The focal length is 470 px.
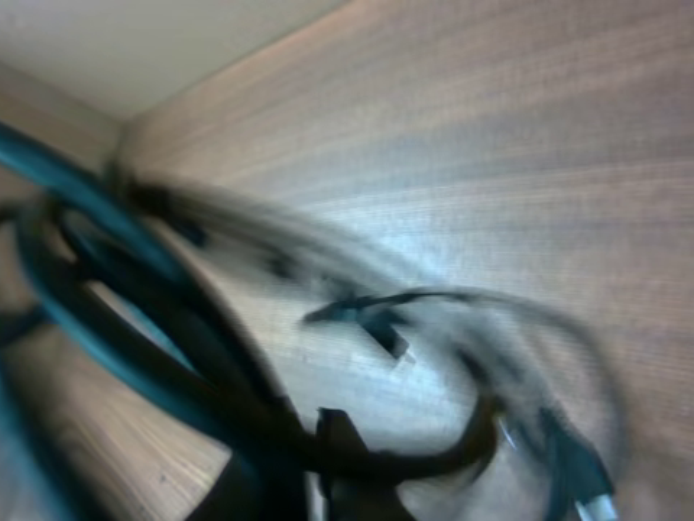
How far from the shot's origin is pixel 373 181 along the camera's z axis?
0.414 metres

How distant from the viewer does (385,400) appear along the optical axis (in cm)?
34.5

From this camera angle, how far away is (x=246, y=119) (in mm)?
594

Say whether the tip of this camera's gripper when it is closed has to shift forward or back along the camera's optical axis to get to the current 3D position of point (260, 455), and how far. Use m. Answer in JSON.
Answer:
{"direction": "back", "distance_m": 0.022}

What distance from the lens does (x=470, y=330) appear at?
1.042ft

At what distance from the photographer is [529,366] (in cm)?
28.7

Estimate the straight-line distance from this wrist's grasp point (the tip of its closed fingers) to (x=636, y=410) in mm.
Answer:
222

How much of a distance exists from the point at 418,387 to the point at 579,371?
0.103 meters

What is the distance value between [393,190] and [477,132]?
3.10 inches

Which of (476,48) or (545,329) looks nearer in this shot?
(545,329)

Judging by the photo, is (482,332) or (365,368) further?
(365,368)

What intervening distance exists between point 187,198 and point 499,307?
1.575ft

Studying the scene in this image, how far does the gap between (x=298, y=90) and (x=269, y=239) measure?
0.586ft

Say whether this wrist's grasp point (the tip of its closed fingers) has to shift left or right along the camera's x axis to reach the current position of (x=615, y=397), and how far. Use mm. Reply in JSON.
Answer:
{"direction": "right", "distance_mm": 148}

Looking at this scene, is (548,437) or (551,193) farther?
(551,193)

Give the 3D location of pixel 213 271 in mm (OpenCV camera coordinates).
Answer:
(-160, 13, 548)

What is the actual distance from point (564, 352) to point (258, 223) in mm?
337

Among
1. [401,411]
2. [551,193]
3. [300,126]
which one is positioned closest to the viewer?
[551,193]

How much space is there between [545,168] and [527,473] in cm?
18.7

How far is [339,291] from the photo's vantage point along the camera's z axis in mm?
405

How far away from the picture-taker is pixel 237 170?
0.574 meters

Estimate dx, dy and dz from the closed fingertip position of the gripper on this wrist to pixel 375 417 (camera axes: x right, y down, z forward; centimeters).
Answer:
(2.9, 8.0, 25.2)

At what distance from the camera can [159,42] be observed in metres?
0.642

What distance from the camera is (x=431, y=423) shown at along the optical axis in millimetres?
317

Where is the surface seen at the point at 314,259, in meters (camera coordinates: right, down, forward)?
(-0.031, -0.001, 0.436)

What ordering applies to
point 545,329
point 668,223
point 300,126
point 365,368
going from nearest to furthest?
point 668,223, point 545,329, point 365,368, point 300,126

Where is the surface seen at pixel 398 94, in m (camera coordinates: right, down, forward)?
(0.045, -0.148, 0.423)
